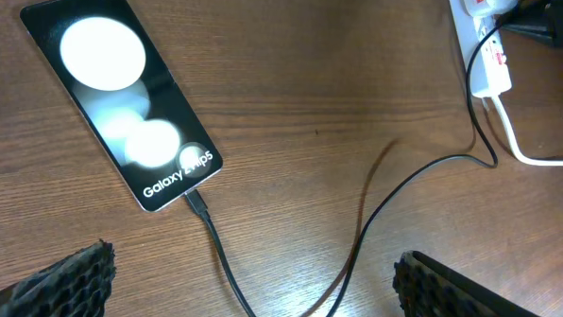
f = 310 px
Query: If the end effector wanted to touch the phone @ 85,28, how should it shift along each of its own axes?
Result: It's 5.0 inches to the left, 2.3 inches up and 6.6 inches forward.
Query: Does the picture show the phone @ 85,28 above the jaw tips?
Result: Yes.
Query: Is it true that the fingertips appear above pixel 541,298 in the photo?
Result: Yes.
